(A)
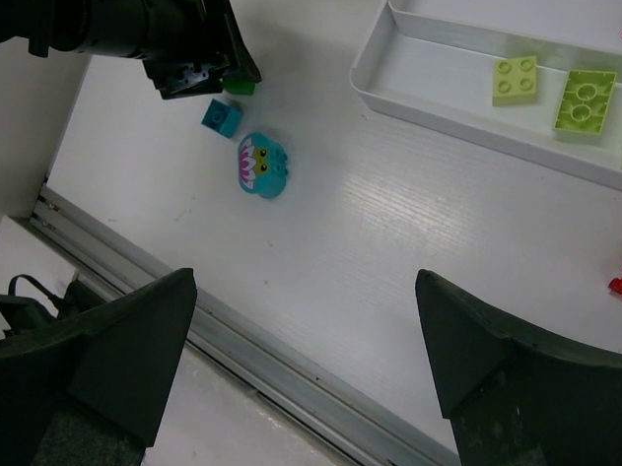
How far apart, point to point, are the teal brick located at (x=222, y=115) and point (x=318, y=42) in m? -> 0.129 m
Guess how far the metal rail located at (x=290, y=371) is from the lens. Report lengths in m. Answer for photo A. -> 0.396 m
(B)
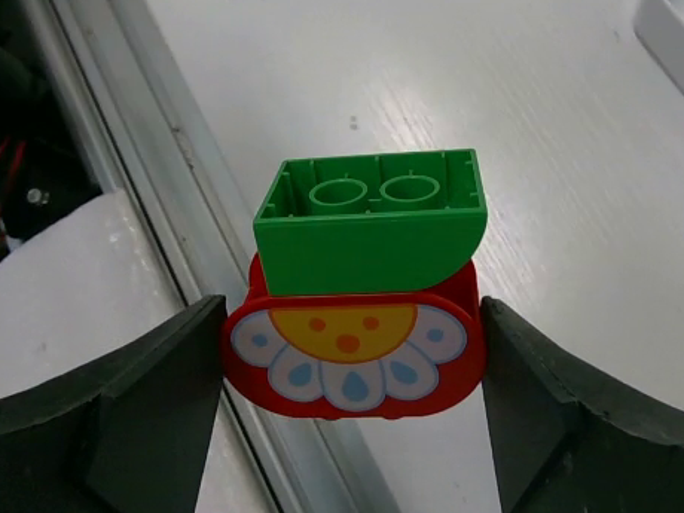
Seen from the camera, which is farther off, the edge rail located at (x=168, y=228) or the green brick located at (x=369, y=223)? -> The edge rail
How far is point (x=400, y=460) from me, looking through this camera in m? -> 0.314 m
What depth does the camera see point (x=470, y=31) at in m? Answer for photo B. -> 0.344 m
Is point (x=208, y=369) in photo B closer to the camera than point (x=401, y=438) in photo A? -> Yes
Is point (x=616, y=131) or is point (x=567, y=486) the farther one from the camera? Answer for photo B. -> Point (x=616, y=131)
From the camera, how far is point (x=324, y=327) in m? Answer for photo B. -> 0.130 m
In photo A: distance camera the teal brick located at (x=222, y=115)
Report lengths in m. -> 0.421 m
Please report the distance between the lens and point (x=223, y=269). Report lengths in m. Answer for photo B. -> 0.372 m
